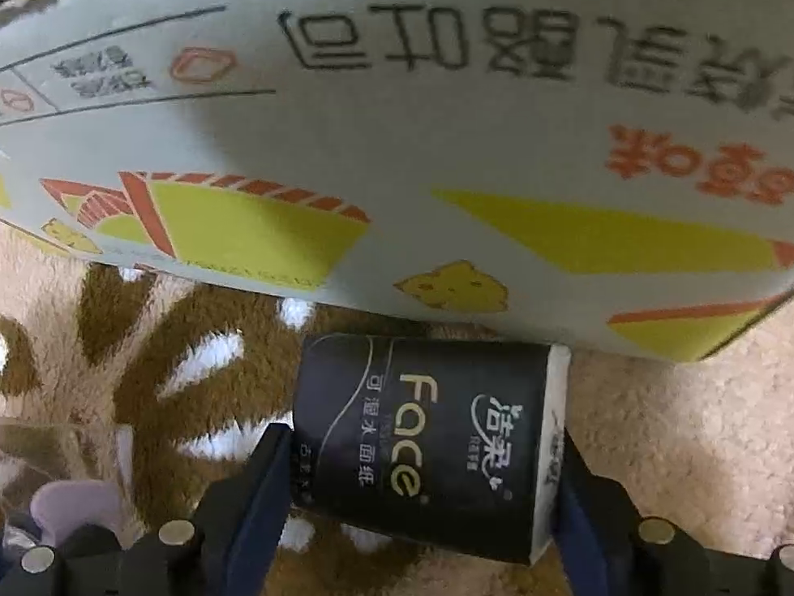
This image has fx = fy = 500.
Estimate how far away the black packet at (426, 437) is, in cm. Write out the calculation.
Physical span ~ 4.4 cm
Edges: (418, 542), (434, 340)
Span in the image = sqrt((434 - 418)**2 + (542 - 340)**2) = 203 px
Distance from the camera = focal length * physical span / span in the image = 500 * 4.4 / 203 = 10.8 cm
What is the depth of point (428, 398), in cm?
10.1
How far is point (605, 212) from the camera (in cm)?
6.2
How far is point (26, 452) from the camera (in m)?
0.15
